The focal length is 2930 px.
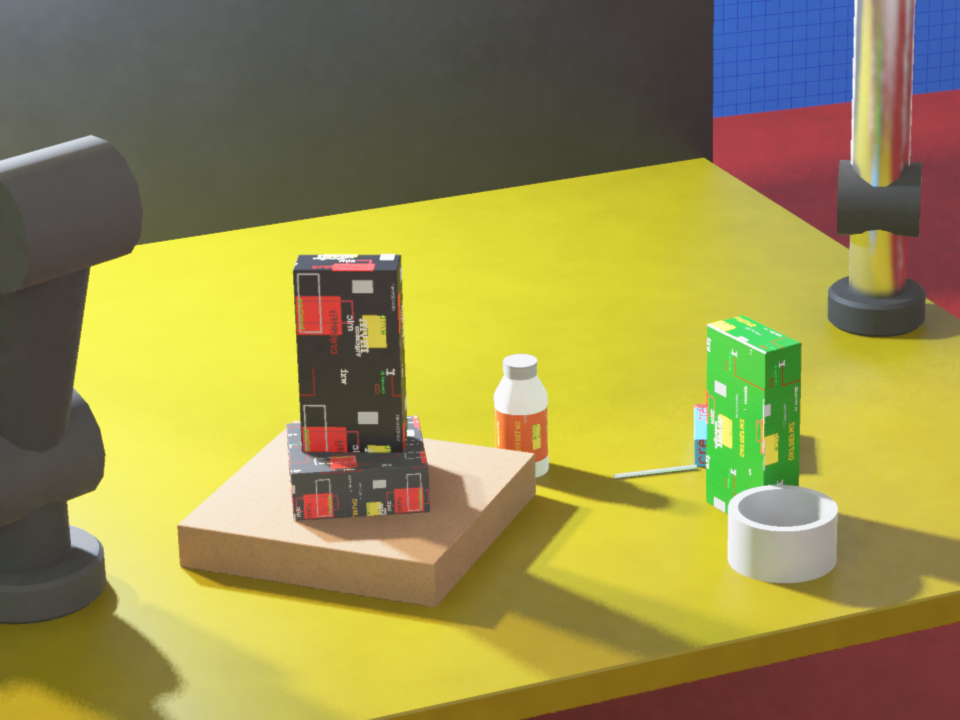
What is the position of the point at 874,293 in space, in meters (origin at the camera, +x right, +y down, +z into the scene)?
(0.397, -0.067, 2.948)

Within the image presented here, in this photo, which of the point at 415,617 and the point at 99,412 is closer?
the point at 415,617

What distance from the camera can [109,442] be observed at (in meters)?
2.748

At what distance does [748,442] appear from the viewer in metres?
2.517

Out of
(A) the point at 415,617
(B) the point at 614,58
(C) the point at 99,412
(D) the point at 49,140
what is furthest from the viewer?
(B) the point at 614,58

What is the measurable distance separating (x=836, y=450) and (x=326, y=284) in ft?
1.760

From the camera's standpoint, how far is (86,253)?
225.9 centimetres

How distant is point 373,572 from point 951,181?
9.879ft

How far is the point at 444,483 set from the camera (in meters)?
2.548

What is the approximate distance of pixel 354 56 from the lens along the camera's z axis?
3.274 metres

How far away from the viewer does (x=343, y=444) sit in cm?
250.3

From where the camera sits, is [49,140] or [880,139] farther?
[49,140]

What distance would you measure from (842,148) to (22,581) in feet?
10.701

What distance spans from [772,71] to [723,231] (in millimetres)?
2434

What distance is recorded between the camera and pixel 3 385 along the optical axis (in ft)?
7.653

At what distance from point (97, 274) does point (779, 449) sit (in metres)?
0.955

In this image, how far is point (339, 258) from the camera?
8.100 ft

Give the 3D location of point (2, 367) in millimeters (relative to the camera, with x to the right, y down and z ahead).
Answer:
(-379, 6, 2324)

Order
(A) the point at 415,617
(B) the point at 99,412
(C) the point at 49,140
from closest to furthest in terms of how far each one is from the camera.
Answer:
(A) the point at 415,617, (B) the point at 99,412, (C) the point at 49,140

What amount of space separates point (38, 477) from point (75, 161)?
278mm

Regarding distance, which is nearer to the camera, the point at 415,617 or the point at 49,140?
the point at 415,617

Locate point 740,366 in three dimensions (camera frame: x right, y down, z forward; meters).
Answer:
(0.222, 0.006, 2.501)

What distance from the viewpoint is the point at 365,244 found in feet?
10.623
